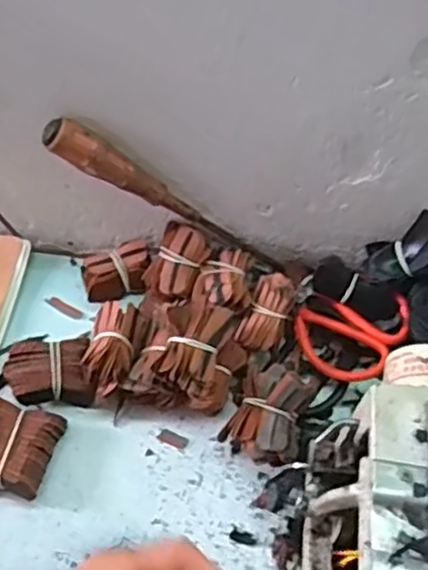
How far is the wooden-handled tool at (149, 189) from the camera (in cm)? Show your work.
Edges: (48, 122), (279, 270)
Physical size parallel to the image plane ≈ 25.5 cm
Size in the image = √((279 − 48)² + (270 − 122)²) = 274 px
Focal length ≈ 700 px
Distance from the camera = focal length × physical size / size in the image = 700 × 25.5 / 274 = 65.1 cm
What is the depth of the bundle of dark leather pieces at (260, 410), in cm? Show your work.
Edges: (294, 370), (252, 458)
Physical size parallel to the image plane ≈ 8.6 cm
Size in the image = √((294 − 252)² + (458 − 370)²) = 98 px
Distance from the camera = focal length × physical size / size in the image = 700 × 8.6 / 98 = 61.4 cm
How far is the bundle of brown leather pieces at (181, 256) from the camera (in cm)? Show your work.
Edges: (194, 227), (160, 299)
Physical size parallel to the image plane ≈ 7.8 cm
Size in the image = √((194 − 160)² + (299 − 227)²) = 80 px
Distance from the camera = focal length × physical size / size in the image = 700 × 7.8 / 80 = 68.2 cm
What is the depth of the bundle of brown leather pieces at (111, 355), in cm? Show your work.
Edges: (129, 302), (101, 397)
Physical size parallel to the image plane ≈ 9.1 cm
Size in the image = √((129 − 101)² + (397 − 302)²) = 99 px
Distance from the camera = focal length × physical size / size in the image = 700 × 9.1 / 99 = 64.3 cm
